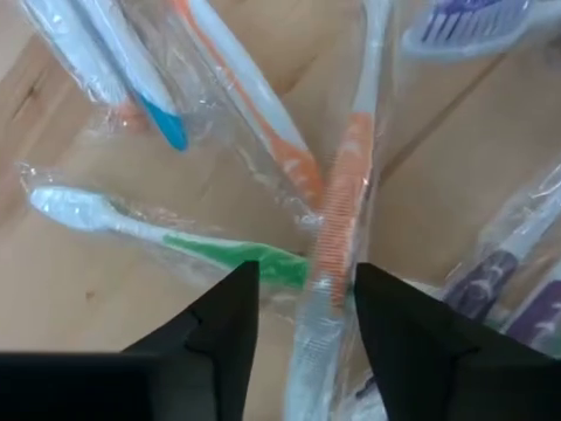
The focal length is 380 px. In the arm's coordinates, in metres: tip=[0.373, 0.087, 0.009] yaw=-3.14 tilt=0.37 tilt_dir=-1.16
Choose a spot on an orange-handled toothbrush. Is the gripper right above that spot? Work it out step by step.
Orange-handled toothbrush: at (333, 222)
Spot straight below the gripper: (309, 274)
Gap right in the picture ≈ 0.007 m
Gap up in the picture ≈ 0.015 m
Picture right, in the arm's axes = (cos(yaw), sin(yaw)) = (cos(-3.14), sin(-3.14)) = (-1.000, -0.002)
Picture up, in the arm's axes = (-sin(yaw), cos(yaw)) = (0.002, -1.000)
Move = gap right × picture right + gap up × picture up = 0.007 × (-1.000, -0.002) + 0.015 × (0.002, -1.000) = (-0.007, -0.015) m
New position = tip + move = (0.373, 0.087) + (-0.007, -0.015) = (0.366, 0.072) m
Distance to move = √((-0.007)² + (-0.015)²) = 0.017 m
Lined up (within 0.02 m)? 0.017 < 0.02, so yes
